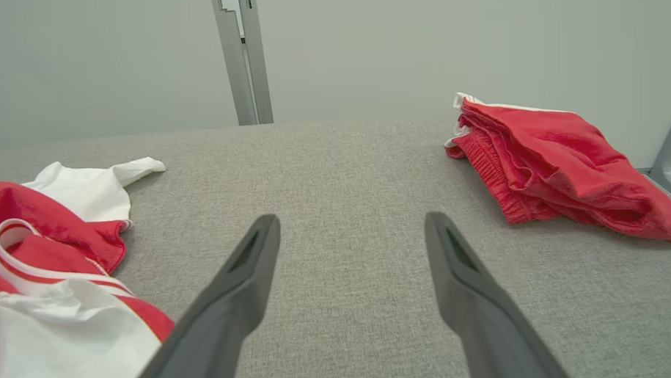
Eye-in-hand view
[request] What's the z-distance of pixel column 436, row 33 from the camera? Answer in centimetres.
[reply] 70.8 centimetres
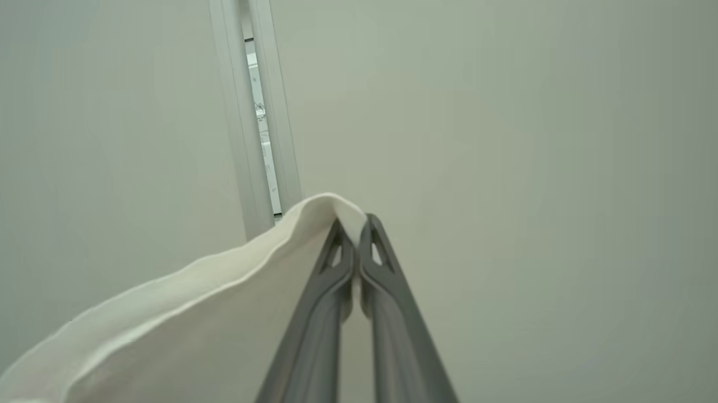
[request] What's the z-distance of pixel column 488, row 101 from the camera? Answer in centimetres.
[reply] 42.7 centimetres
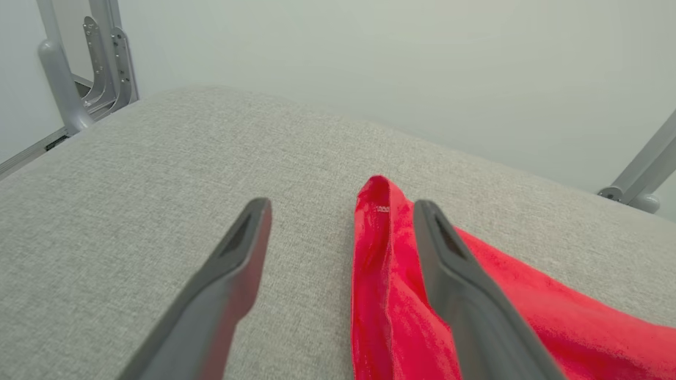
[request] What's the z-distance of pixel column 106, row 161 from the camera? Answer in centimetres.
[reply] 25.8 centimetres
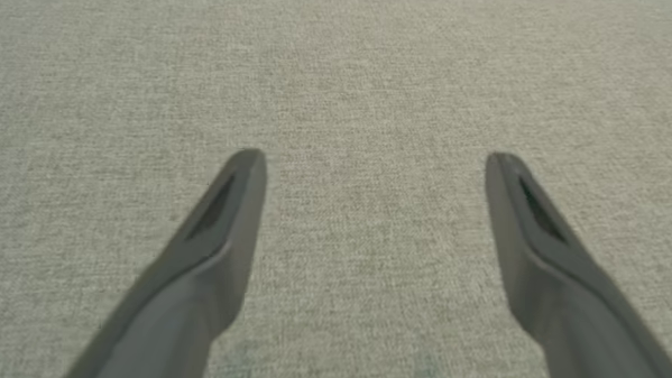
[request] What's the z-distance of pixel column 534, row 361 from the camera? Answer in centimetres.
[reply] 14.4 centimetres
